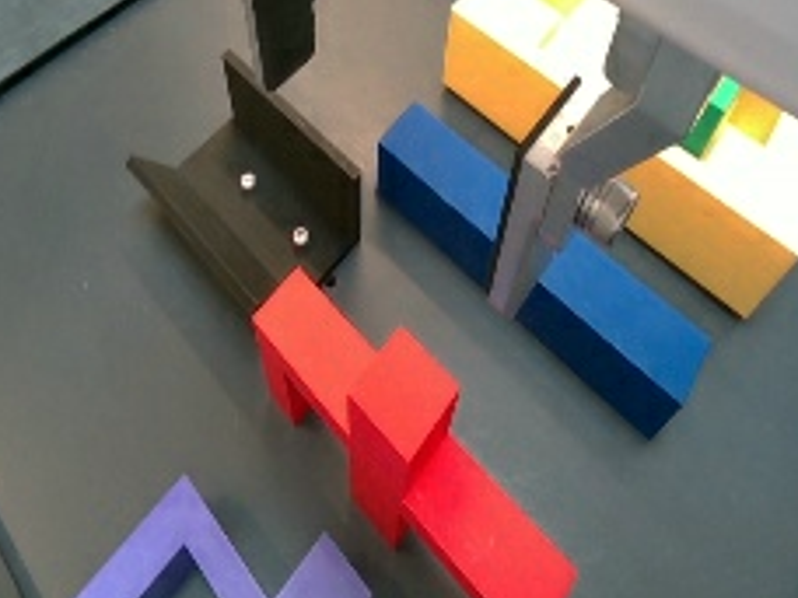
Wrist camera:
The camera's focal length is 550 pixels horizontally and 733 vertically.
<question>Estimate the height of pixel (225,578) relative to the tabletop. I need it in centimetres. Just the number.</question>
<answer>3.0</answer>
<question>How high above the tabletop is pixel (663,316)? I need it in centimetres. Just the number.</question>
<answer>3.7</answer>
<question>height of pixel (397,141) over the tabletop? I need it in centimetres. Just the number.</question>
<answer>3.7</answer>
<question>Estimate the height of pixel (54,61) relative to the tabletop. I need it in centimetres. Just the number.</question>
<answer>0.0</answer>
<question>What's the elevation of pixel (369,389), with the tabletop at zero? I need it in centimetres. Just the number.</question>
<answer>10.0</answer>
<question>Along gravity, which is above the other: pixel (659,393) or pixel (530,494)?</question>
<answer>pixel (659,393)</answer>
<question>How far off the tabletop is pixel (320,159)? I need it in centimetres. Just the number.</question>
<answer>4.2</answer>
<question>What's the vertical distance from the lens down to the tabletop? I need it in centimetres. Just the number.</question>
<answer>28.6</answer>
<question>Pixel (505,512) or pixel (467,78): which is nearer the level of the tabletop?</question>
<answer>pixel (467,78)</answer>
